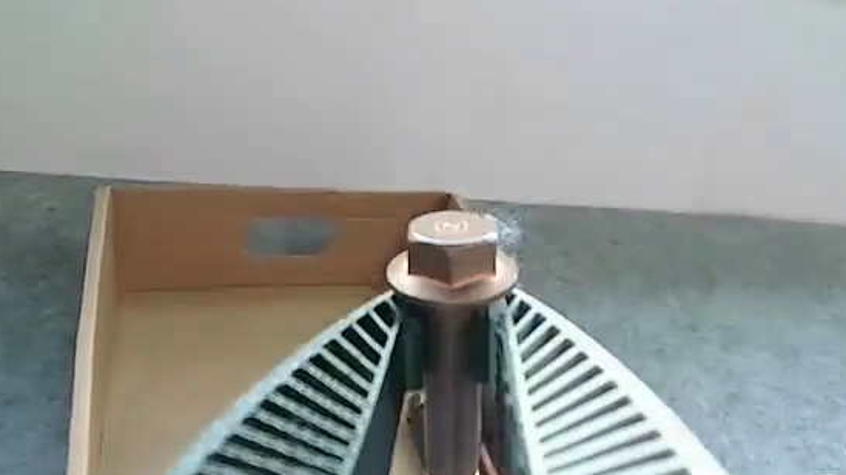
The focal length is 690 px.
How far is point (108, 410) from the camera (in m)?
0.295
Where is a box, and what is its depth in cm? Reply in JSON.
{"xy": [208, 281], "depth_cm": 36.9}
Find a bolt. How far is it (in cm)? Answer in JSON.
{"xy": [450, 242], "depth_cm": 11.2}
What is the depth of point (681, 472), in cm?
8.1
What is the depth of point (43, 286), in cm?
36.1
